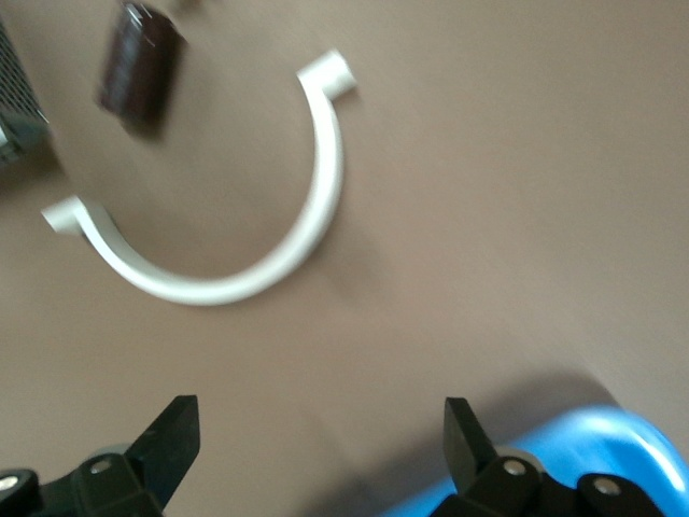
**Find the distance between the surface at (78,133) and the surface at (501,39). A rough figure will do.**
about 26cm

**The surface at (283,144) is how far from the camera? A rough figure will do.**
about 25cm

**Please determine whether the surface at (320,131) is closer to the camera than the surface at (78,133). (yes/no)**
yes

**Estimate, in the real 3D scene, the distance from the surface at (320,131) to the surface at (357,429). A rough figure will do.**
about 18cm

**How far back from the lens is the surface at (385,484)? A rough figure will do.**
about 26cm

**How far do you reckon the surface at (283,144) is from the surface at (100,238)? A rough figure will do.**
about 12cm

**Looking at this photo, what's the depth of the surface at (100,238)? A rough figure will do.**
about 24cm

